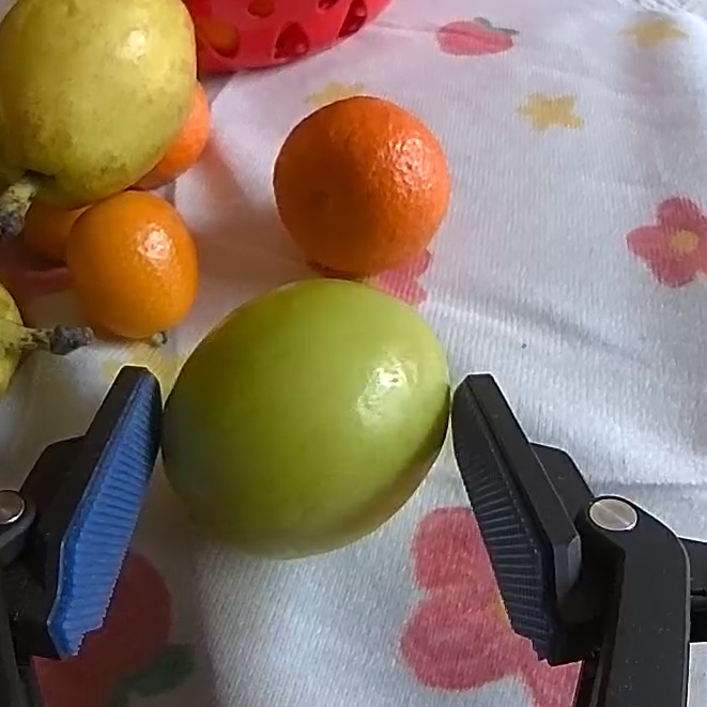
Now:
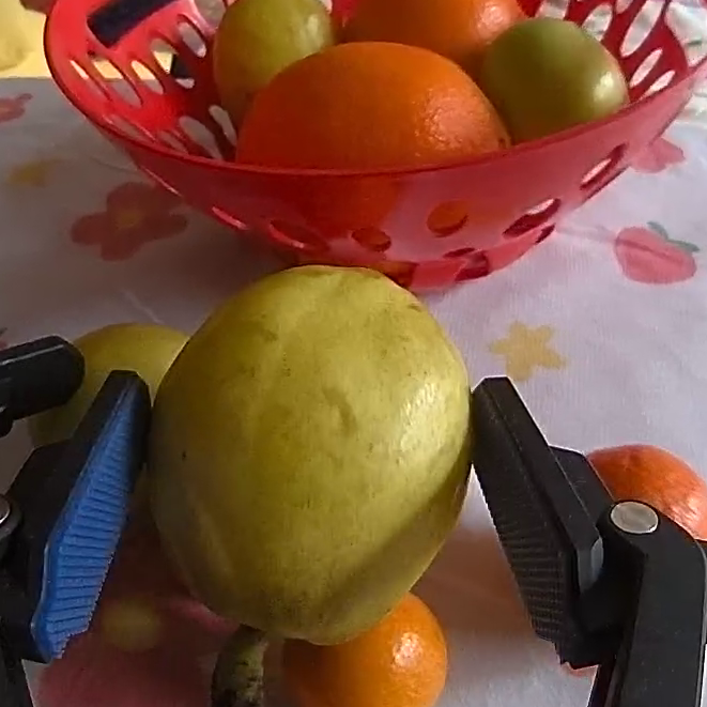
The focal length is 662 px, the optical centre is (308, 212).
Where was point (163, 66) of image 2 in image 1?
out of view
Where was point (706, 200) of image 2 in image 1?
[537, 3]
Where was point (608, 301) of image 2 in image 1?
[418, 67]
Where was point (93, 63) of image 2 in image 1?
out of view
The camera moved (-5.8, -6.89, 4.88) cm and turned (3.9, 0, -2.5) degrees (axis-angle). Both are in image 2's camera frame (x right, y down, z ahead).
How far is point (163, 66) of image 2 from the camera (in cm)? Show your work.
Same point in image 1: out of view, so can't triangulate
Depth by eye ~ 26.7 cm
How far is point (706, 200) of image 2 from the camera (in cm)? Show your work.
Same point in image 1: (537, 3)
Lens distortion: too large to triangulate
Depth by eye ~ 24.5 cm
